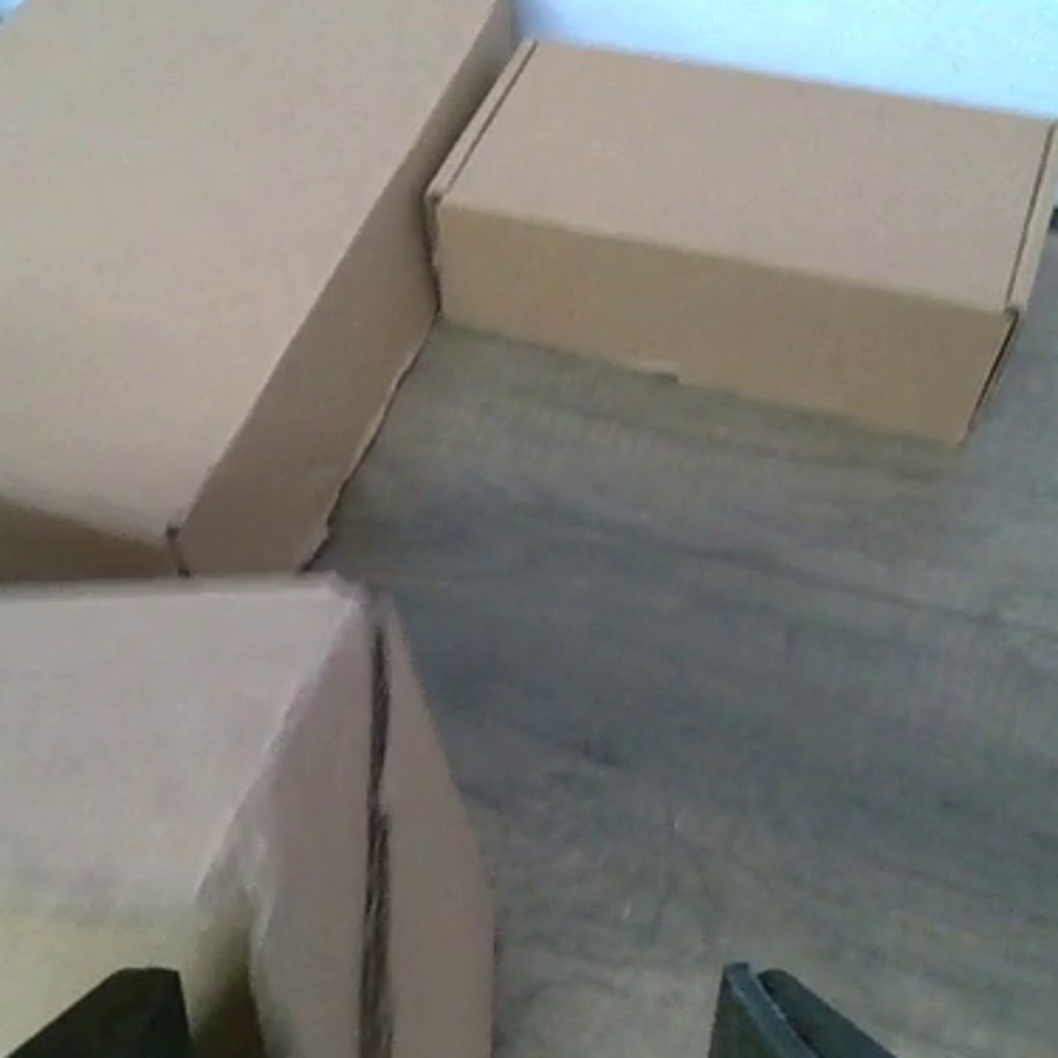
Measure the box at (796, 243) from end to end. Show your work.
Actual span ≈ 18.2 cm
Edge pixels: (437, 178), (1031, 286)
Span in pixels = √((1031 − 437)² + (286 − 178)²) = 604 px
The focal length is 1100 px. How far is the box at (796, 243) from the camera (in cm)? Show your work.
Depth = focal length × actual span ÷ span in pixels = 1100 × 18.2 ÷ 604 = 33.1 cm
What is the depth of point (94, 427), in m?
0.303
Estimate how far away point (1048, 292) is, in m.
0.375
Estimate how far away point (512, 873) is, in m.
0.292
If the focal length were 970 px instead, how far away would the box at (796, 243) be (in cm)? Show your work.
Depth = focal length × actual span ÷ span in pixels = 970 × 18.2 ÷ 604 = 29.2 cm
